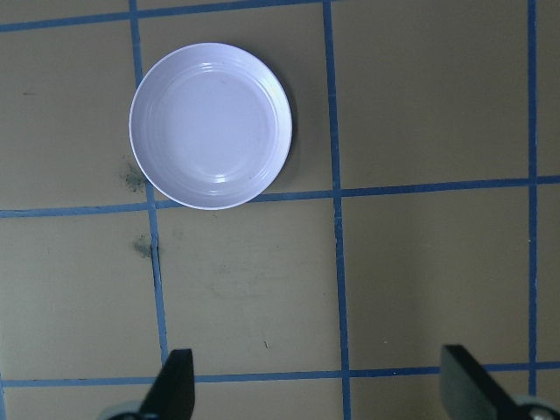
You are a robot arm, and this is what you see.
- I'd like the distance from the camera to the spot at pixel (428,167).
- 502 millimeters
- How far does the spot at pixel (310,161) sit from the spot at pixel (22,45)?
- 398 millimeters
- How far back from the lens is the spot at pixel (313,53)?
- 497 millimeters
